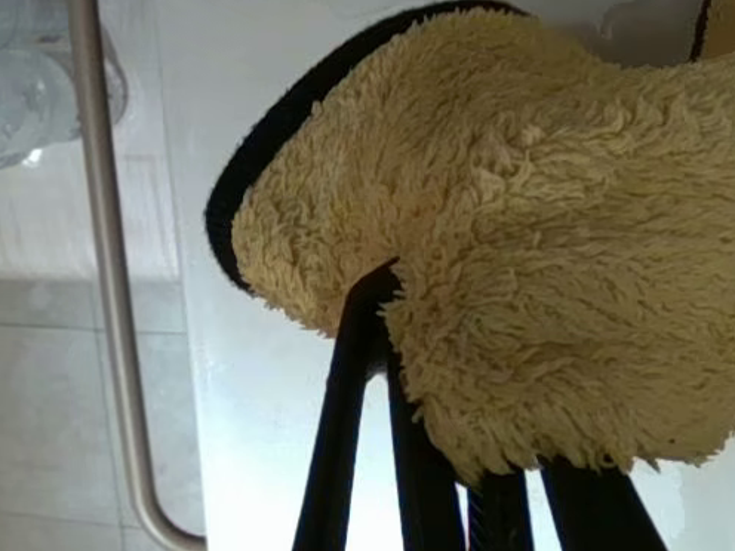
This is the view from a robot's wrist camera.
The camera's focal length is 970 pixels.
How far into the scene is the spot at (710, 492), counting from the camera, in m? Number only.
0.335
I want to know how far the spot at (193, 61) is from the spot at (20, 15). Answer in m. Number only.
0.440
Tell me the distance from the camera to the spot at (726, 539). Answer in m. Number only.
0.335
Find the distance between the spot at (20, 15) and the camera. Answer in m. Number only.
0.740
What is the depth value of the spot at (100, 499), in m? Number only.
1.471
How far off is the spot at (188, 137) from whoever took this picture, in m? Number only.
0.371
